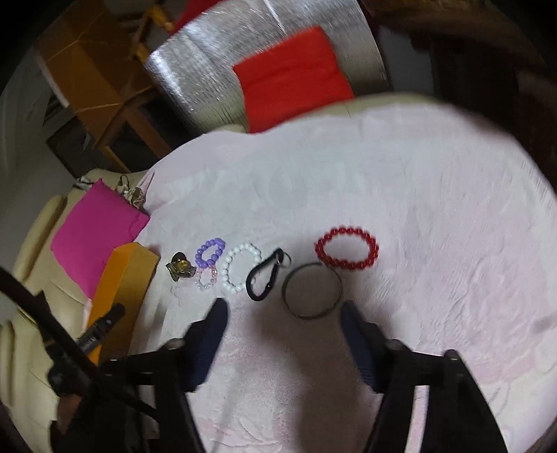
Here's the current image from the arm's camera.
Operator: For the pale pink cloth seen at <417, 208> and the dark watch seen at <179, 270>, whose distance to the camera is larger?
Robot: the dark watch
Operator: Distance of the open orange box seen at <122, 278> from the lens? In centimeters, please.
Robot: approx. 32 centimeters
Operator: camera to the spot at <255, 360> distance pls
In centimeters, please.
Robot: approx. 19 centimeters
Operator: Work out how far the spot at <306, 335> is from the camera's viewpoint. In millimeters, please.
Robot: approx. 186 millimeters
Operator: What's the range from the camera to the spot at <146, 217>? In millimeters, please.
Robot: approx. 640 millimeters
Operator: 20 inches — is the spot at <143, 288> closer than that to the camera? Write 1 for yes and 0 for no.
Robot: 1
